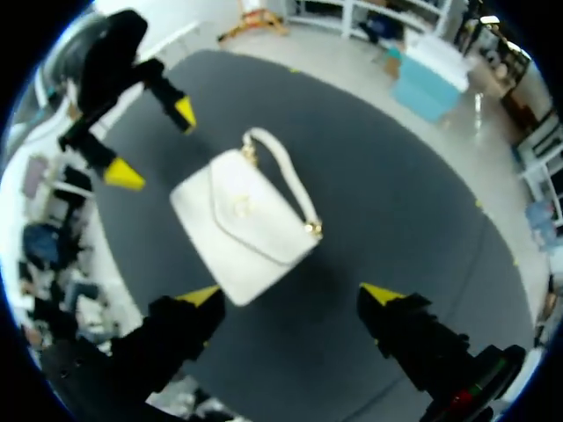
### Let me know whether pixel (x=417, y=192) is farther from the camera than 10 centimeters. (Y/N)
Y

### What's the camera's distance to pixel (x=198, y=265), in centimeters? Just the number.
27.8

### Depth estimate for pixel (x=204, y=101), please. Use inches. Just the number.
14.9

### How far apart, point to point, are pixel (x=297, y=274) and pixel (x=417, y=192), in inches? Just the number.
10.1

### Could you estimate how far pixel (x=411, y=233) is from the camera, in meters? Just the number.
0.267

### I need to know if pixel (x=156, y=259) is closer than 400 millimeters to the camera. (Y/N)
Y

